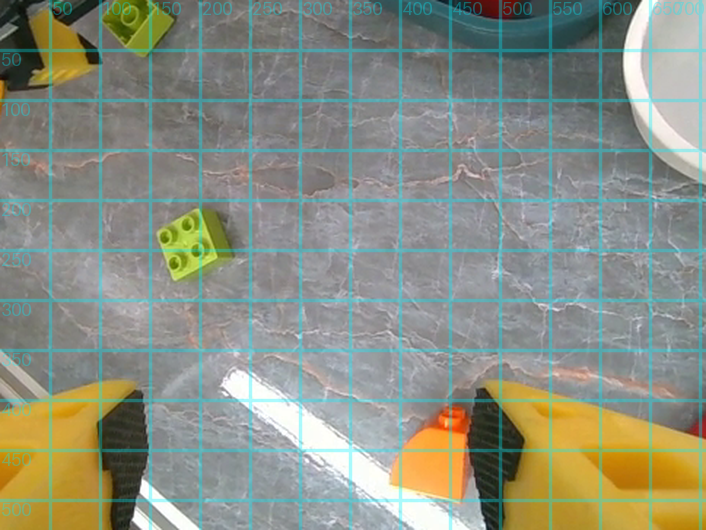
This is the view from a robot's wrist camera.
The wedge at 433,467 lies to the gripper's right.
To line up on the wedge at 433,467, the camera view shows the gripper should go down.
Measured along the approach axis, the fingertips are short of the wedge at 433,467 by 0.10 meters.
